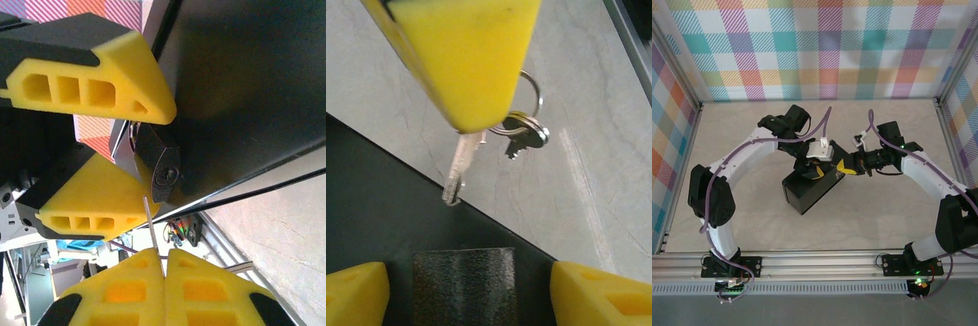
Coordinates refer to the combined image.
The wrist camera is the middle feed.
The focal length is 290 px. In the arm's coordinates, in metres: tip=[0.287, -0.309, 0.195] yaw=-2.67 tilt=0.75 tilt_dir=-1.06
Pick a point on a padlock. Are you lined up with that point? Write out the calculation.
Padlock: at (464, 292)
Going straight down, the gripper lands at: (468, 277)
Offset right in the image ≈ -0.001 m
Offset up in the image ≈ -0.004 m
Image right, in the arm's axes = (cos(yaw), sin(yaw)) = (cos(-2.67), sin(-2.67)) = (-0.891, -0.454)
Image up, in the arm's axes = (-sin(yaw), cos(yaw)) = (0.454, -0.891)
Move = offset right × image right + offset up × image up = -0.001 × (-0.891, -0.454) + (-0.004) × (0.454, -0.891) = (-0.001, 0.004) m
Goal = tip + move = (0.287, -0.309) + (-0.001, 0.004) = (0.286, -0.305) m
Distance to move = √((-0.001)² + 0.004²) = 0.004 m
Lined up (within 0.02 m)? 0.004 < 0.02, so yes
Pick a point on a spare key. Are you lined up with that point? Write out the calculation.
Spare key: at (525, 130)
Going straight down, the gripper lands at: (468, 277)
Offset right in the image ≈ 0.019 m
Offset up in the image ≈ 0.046 m
Image right, in the arm's axes = (cos(yaw), sin(yaw)) = (cos(-2.67), sin(-2.67)) = (-0.891, -0.454)
Image up, in the arm's axes = (-sin(yaw), cos(yaw)) = (0.454, -0.891)
Move = offset right × image right + offset up × image up = 0.019 × (-0.891, -0.454) + 0.046 × (0.454, -0.891) = (0.004, -0.050) m
Goal = tip + move = (0.287, -0.309) + (0.004, -0.050) = (0.291, -0.359) m
Distance to move = √(0.004² + (-0.050)²) = 0.050 m
Lined up (within 0.02 m)? 0.050 ≥ 0.02, so no
